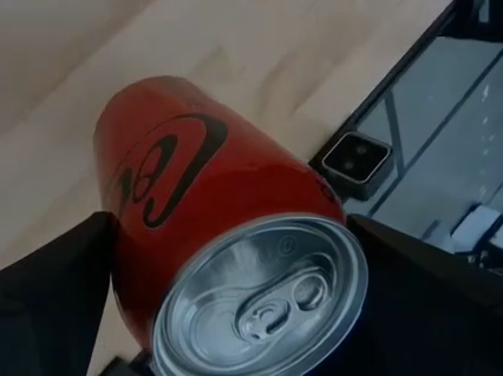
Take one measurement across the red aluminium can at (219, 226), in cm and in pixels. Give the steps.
Actual span ≈ 5.4 cm
Edge pixels: (117, 242), (342, 209)
Apparent span = √((342 − 117)² + (242 − 209)²) = 227 px
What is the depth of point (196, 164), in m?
0.09
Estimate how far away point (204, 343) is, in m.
0.09
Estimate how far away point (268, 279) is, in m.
0.09
